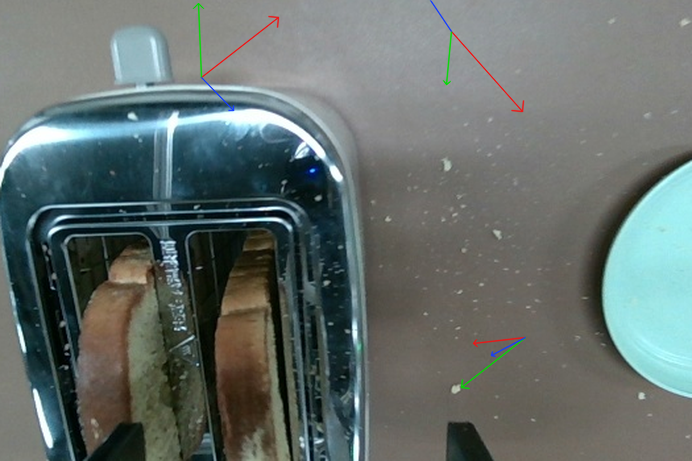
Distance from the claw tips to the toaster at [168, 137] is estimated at 11.8 centimetres.
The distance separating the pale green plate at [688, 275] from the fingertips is 35.5 centimetres.
